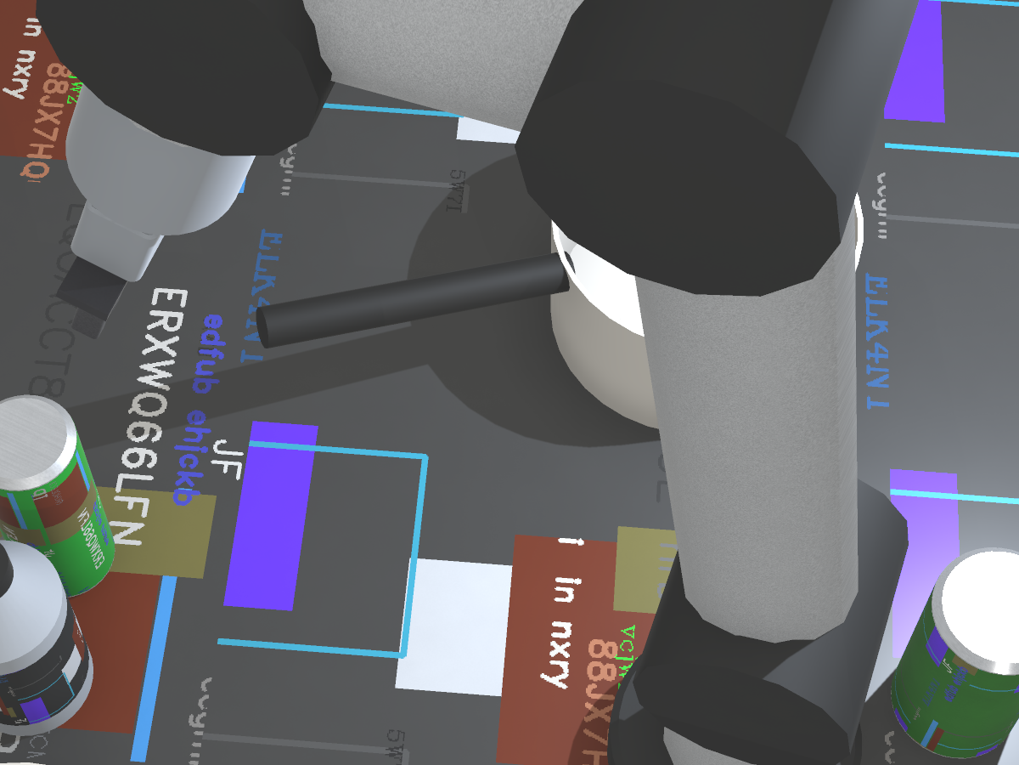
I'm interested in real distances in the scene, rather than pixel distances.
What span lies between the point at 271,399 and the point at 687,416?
48.9 centimetres

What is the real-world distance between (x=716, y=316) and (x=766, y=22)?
0.424ft

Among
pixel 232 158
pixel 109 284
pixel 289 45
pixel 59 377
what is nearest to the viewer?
pixel 289 45

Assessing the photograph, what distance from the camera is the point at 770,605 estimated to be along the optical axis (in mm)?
837

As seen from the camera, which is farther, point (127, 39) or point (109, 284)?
point (109, 284)

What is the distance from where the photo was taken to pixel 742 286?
0.624 metres

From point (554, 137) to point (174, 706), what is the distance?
22.96 inches

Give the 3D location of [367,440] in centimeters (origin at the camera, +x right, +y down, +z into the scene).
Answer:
(-8.0, 3.3, 117.2)

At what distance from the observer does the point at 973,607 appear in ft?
3.256

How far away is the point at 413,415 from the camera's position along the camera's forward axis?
46.46 inches

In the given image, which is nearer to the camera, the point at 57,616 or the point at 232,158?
the point at 232,158

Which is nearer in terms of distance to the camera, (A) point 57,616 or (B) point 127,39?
(B) point 127,39

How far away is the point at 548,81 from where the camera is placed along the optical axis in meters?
0.586

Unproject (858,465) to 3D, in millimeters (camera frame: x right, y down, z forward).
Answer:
(196, 46, 1168)

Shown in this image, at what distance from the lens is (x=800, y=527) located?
789mm

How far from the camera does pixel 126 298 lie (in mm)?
1216

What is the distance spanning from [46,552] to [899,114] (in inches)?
23.06

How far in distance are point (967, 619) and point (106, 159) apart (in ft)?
1.553

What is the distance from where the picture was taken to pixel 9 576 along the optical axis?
3.227 feet

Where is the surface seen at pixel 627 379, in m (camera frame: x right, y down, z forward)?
(0.065, -0.002, 1.144)

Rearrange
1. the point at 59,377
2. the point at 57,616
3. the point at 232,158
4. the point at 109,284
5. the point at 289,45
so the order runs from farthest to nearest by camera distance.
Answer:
the point at 59,377, the point at 57,616, the point at 109,284, the point at 232,158, the point at 289,45

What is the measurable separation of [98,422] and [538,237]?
28.0cm

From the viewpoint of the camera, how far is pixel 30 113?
4.208ft
